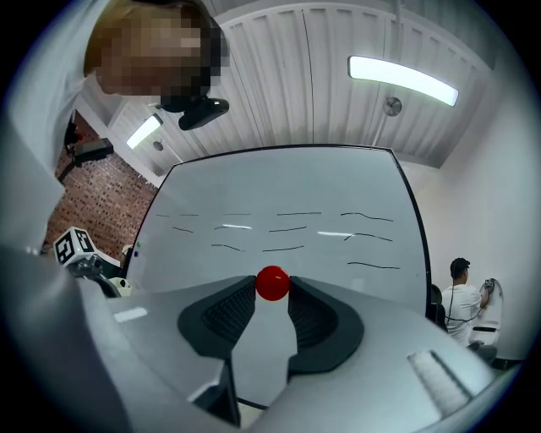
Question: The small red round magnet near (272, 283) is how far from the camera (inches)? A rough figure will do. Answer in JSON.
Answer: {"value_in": 4}

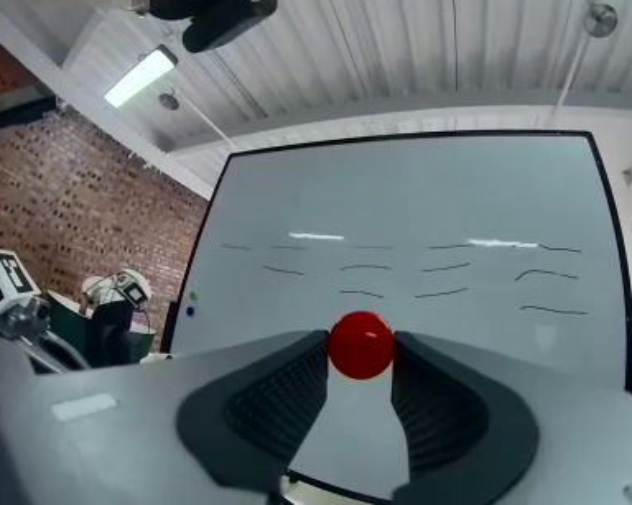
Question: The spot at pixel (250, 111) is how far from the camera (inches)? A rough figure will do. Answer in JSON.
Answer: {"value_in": 93}

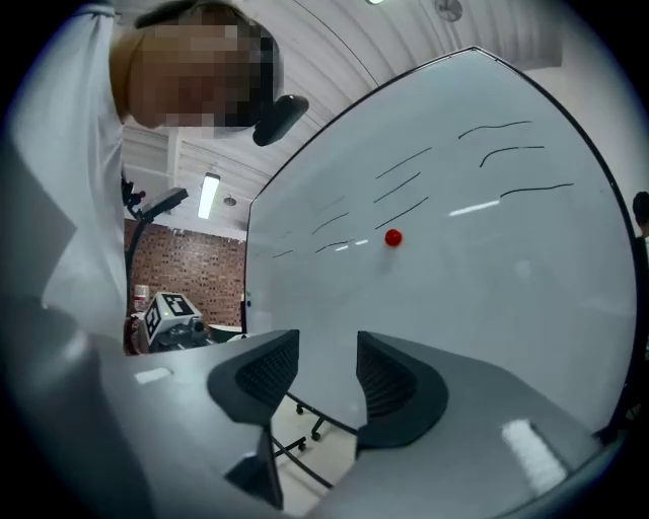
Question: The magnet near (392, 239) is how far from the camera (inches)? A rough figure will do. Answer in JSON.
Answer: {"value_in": 11}

